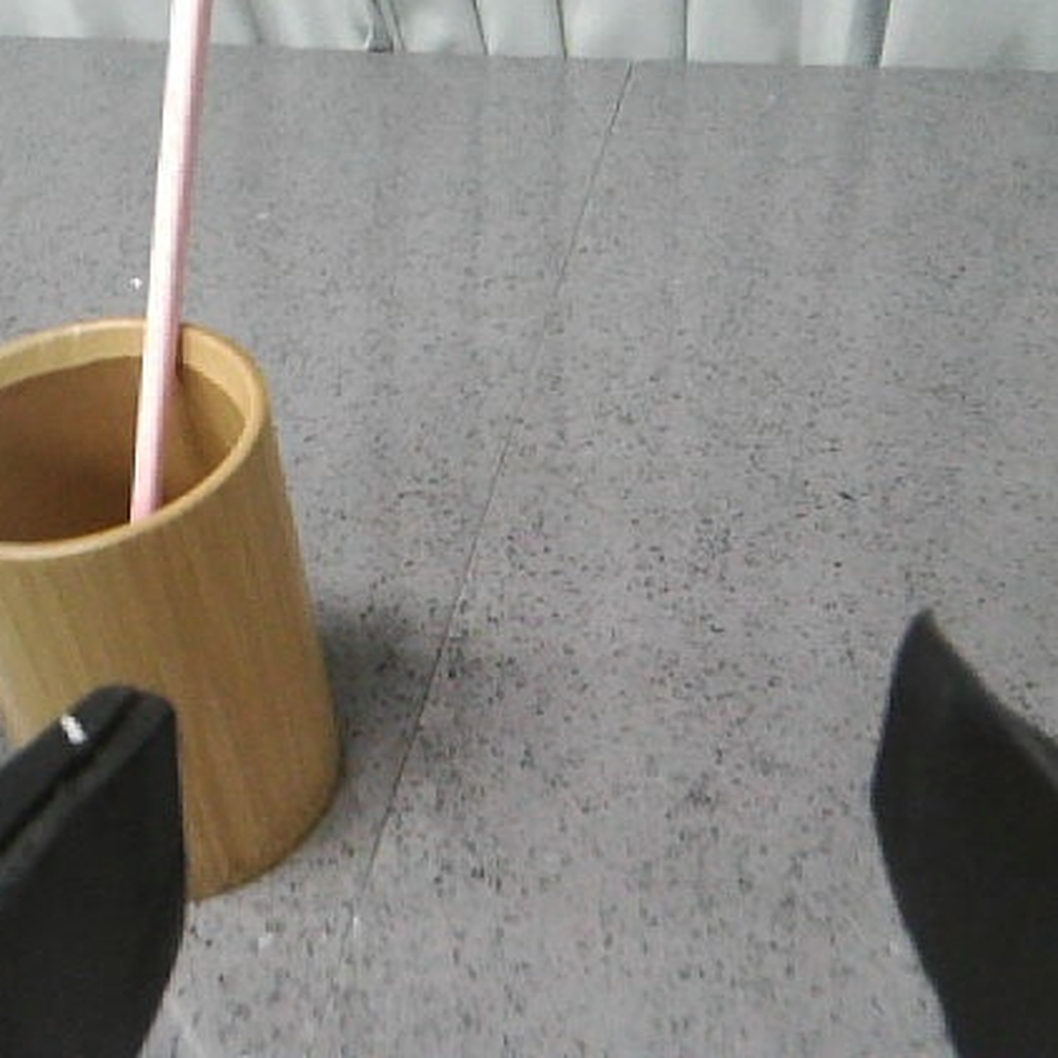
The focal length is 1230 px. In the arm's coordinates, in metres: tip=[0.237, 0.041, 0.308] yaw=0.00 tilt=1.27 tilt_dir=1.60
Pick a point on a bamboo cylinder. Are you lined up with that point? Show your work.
Bamboo cylinder: at (184, 605)
Going straight down, the gripper lands: below the image
Offset right in the image ≈ -0.080 m
Offset up in the image ≈ 0.114 m
Image right, in the arm's axes = (cos(yaw), sin(yaw)) = (cos(0.00), sin(0.00)) = (1.000, 0.000)
Image up, in the arm's axes = (-sin(yaw), cos(yaw)) = (0.000, 1.000)
Move = offset right * image right + offset up * image up = -0.080 * (1.000, 0.000) + 0.114 * (0.000, 1.000) = (-0.080, 0.114) m
New position = tip + move = (0.237, 0.041) + (-0.080, 0.114) = (0.157, 0.155) m
Length of the move = sqrt((-0.080)^2 + 0.114^2) = 0.139 m
Lined up (within 0.02 m)? 0.139 >= 0.02, so no
